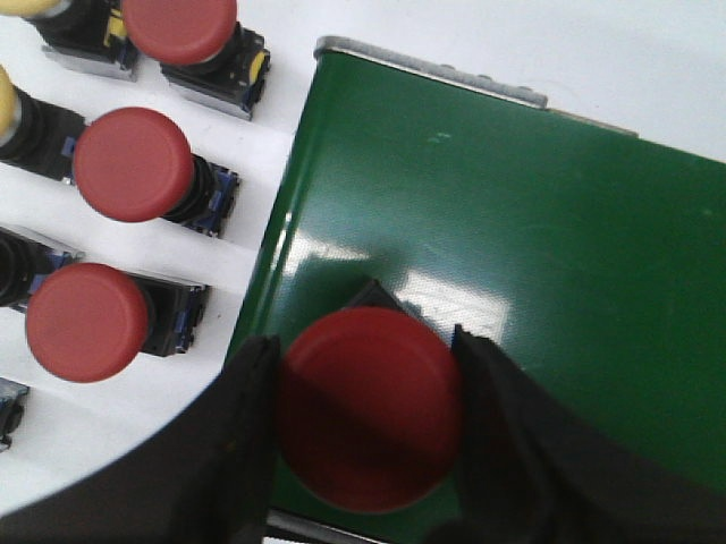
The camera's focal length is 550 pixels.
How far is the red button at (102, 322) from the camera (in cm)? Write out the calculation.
Physical span ≈ 3.7 cm
Opposite edges: (26, 322), (148, 322)
Apparent span = 148 − 26 = 122 px
Distance from the camera = focal length × physical span ÷ apparent span = 550 × 3.7 ÷ 122 = 16.7 cm
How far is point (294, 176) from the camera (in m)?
0.19
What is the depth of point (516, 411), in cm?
9.0
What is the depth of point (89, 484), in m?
0.07
